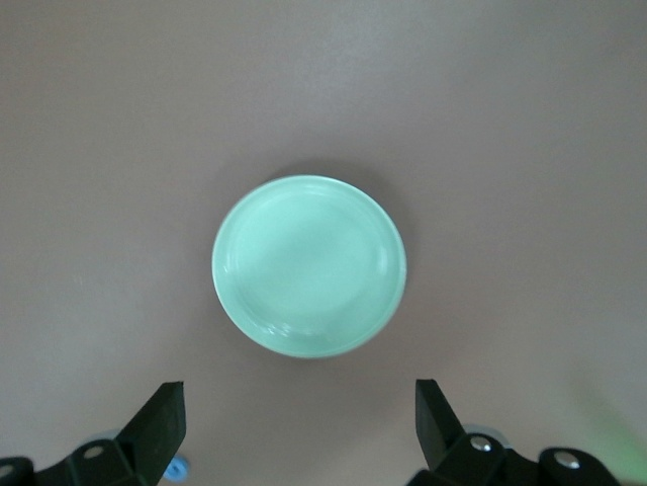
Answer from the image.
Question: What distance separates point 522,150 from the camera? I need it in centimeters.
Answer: 38.9 cm

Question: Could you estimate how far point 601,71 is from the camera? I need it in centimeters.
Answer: 36.7 cm

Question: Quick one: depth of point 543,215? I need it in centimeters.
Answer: 40.8 cm

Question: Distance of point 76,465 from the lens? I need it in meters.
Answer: 0.098 m

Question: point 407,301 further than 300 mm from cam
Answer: Yes

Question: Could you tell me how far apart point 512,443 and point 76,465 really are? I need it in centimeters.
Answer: 53.6 cm

